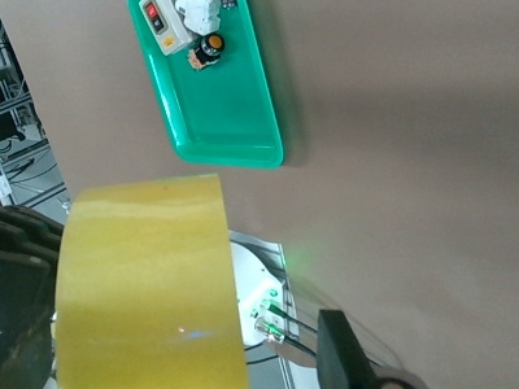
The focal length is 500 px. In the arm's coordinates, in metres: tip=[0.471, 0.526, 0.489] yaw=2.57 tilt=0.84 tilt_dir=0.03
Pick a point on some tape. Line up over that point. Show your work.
Tape: at (155, 328)
Going straight down, the gripper lands at: (188, 324)
Error right in the image ~ 0.009 m (as if seen from straight overhead; perspective puts the point's pixel left of the landing spot)
Error up in the image ~ 0.023 m
Image right, in the arm's axes = (cos(yaw), sin(yaw)) = (cos(2.57), sin(2.57)) = (-0.841, 0.541)
Image up, in the arm's axes = (-sin(yaw), cos(yaw)) = (-0.541, -0.841)
Move = error right * image right + error up * image up = 0.009 * (-0.841, 0.541) + 0.023 * (-0.541, -0.841) = (-0.020, -0.014) m
Goal = tip + move = (0.471, 0.526) + (-0.020, -0.014) = (0.451, 0.512) m
Length of the move = sqrt((-0.020)**2 + (-0.014)**2) = 0.024 m
Lined up before the move (within 0.02 m)? 0.024 >= 0.02, so no
